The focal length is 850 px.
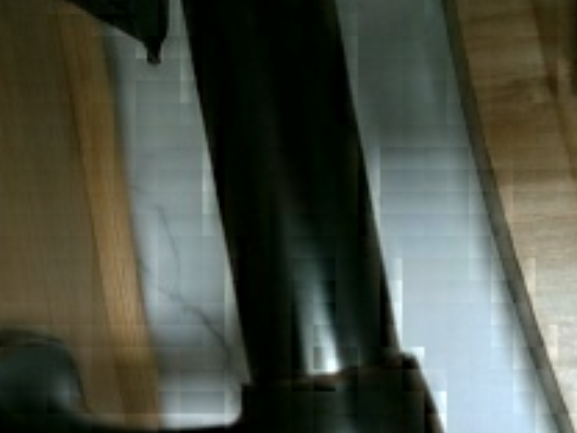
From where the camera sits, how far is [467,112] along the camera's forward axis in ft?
0.65

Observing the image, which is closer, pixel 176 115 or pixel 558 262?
pixel 558 262

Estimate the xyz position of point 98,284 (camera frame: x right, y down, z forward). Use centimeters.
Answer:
(-4.0, 1.4, 17.6)

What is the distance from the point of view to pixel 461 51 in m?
0.19

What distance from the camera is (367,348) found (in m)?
0.11

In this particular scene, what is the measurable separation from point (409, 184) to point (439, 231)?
0.01 meters

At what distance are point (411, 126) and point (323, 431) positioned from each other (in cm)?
10.8

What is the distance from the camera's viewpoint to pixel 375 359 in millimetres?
112

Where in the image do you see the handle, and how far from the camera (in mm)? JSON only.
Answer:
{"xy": [284, 206], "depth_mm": 113}

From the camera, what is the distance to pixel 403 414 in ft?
0.36

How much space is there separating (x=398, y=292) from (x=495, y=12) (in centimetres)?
6.5

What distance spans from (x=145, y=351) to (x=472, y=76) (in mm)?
94

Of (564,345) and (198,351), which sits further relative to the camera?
(198,351)

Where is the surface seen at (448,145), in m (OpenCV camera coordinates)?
(0.036, -0.016, 0.202)

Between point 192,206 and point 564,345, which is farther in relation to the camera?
point 192,206

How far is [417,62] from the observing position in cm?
20.4

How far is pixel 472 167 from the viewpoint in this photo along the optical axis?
20.1cm

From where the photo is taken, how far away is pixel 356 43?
20.6 centimetres
